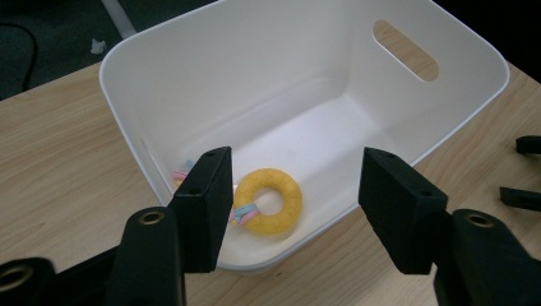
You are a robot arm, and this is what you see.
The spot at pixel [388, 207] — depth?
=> about 8.5 cm
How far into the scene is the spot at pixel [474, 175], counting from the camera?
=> about 32.7 cm
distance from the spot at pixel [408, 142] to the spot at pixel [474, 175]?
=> about 9.6 cm
